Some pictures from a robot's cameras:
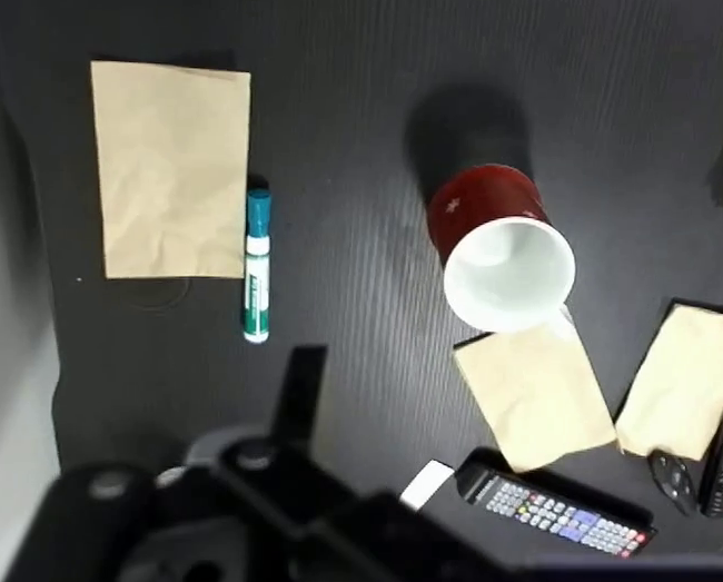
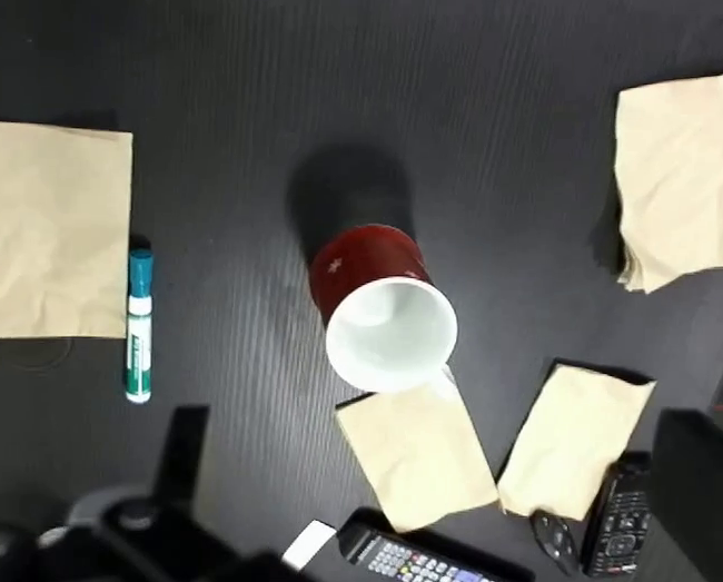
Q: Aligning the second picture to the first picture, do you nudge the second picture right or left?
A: right
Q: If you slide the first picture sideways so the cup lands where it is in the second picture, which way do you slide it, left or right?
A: left
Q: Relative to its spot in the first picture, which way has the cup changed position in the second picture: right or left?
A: left
